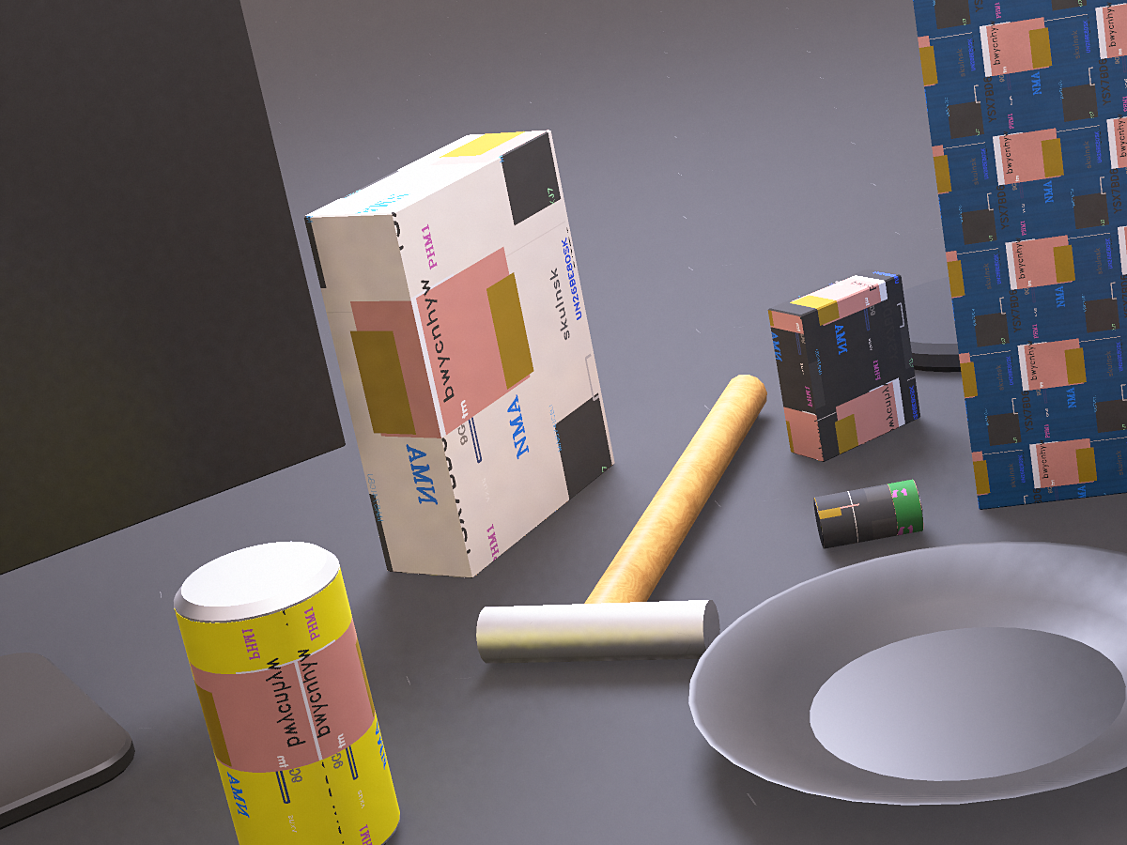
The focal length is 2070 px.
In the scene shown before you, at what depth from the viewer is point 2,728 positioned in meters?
0.988

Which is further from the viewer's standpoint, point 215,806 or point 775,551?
point 775,551

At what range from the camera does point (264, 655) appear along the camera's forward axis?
0.786m

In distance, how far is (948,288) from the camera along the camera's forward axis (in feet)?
4.343

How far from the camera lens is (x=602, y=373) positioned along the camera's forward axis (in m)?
1.352

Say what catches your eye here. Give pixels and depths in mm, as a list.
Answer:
- plate (929, 676): 877 mm
- battery (869, 514): 1013 mm

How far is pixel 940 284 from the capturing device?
133.4 cm

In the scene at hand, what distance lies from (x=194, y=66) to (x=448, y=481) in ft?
0.798

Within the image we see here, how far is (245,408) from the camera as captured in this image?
1.021 m

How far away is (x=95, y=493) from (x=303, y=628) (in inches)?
9.44

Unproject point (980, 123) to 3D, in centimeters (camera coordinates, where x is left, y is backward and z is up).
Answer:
(-19.5, -96.7, 14.0)

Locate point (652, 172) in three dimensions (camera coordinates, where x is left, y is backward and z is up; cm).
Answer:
(-8.0, -185.9, 22.5)

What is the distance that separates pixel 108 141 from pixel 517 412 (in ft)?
0.881

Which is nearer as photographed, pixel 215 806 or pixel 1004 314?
pixel 215 806

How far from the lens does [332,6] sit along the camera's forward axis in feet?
11.132

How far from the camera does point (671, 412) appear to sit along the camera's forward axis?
125.7cm

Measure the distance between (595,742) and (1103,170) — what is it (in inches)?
14.09

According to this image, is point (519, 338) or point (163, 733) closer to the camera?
point (163, 733)
